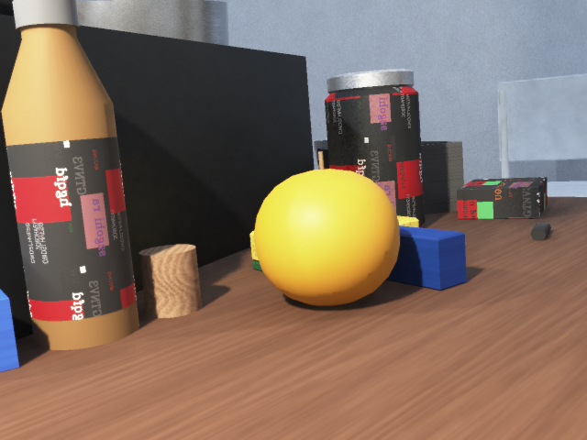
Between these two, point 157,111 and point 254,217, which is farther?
point 254,217

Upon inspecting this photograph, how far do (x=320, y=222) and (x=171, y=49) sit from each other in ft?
0.694

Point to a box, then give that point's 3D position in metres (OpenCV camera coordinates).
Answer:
(503, 198), at (0.193, -0.020, 0.594)

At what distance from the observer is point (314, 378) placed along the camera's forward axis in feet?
0.850

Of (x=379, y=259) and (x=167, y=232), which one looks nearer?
(x=379, y=259)

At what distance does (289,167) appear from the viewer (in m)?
0.626

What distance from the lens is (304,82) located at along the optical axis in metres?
0.659

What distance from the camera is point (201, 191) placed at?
0.494 m

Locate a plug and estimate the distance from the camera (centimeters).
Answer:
[540, 231], 48.7 centimeters

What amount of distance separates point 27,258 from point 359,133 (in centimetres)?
30.5

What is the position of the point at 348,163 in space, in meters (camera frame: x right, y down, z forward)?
(0.047, -0.048, 0.552)

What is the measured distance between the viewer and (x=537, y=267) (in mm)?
408

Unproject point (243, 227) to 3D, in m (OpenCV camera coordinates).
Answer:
(-0.043, 0.007, 0.549)

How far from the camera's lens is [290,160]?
62.8 cm

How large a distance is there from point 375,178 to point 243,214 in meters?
0.116

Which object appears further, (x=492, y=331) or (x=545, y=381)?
(x=492, y=331)

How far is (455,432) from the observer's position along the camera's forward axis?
206 mm

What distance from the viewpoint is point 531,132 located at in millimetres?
2450

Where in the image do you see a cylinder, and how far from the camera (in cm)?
(171,280), 35.9 cm

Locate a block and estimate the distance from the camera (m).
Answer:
(430, 258), 0.372 m
